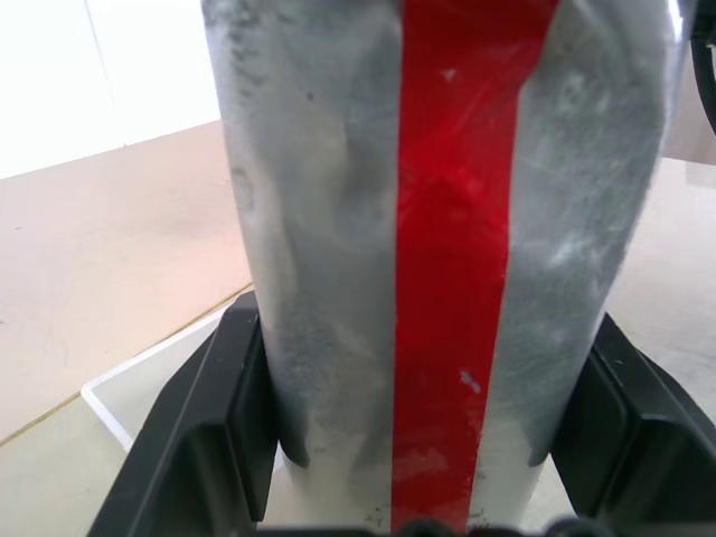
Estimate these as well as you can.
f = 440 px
Out of the spot at (7, 432) and the spot at (370, 357), which is closer in?
Answer: spot at (370, 357)
In three-dimensional space, how far apart are the spot at (303, 431) and the spot at (241, 305), in inches?
Answer: 0.9
How much distance separates the camera from the spot at (585, 490), in inches?
Answer: 2.6
How much is the distance from the spot at (585, 490) to the spot at (492, 79), in inches?
Answer: 2.4
I want to know how far the spot at (492, 79) is from the camera. Measure in inches.
Answer: 2.1
Range to the spot at (303, 431), in inches?
Answer: 2.7
I'd like the distance from the camera to the spot at (596, 385). Measure in inches.
Answer: 2.5
What distance is the spot at (241, 305) from the camera at, in inches?
Answer: 3.0
